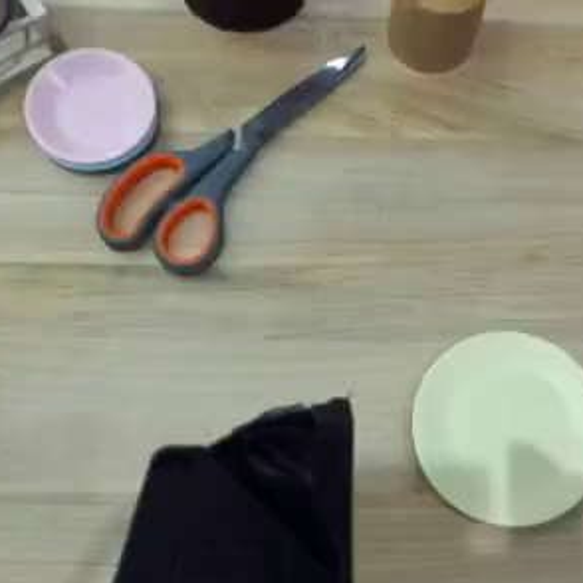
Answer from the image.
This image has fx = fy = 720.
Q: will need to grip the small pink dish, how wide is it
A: 8.3 cm
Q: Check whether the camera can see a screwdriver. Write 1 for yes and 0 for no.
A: 0
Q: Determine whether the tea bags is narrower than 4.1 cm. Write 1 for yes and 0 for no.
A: no tea bags in view
